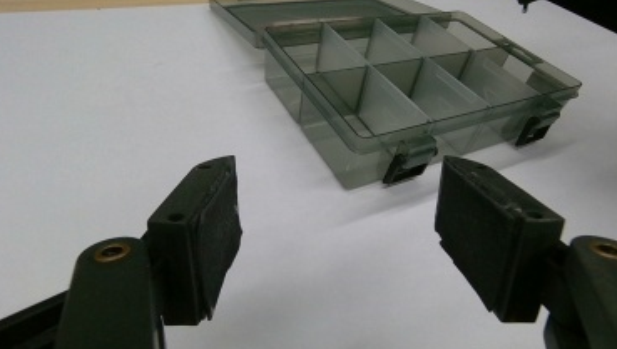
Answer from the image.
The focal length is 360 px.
The spot at (331, 236) or the box located at (413, 84), which one's closer?

the spot at (331, 236)

Which one is more distant from the lens: the spot at (519, 20) or the spot at (571, 72)?

the spot at (519, 20)

How far from the camera would you say the spot at (479, 278) is?

8.6 centimetres

